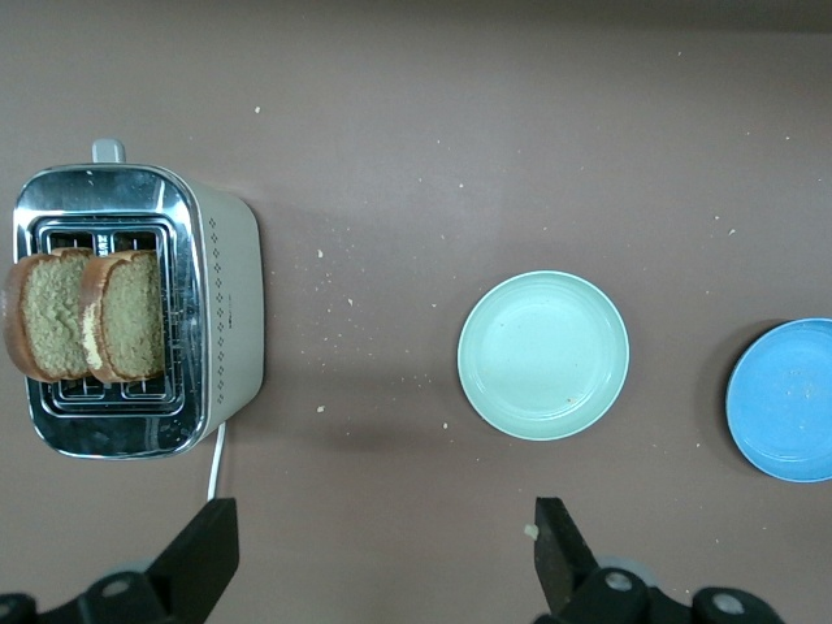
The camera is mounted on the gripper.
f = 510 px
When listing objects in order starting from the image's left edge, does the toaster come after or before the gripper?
Before
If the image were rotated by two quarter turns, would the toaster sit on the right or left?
Right
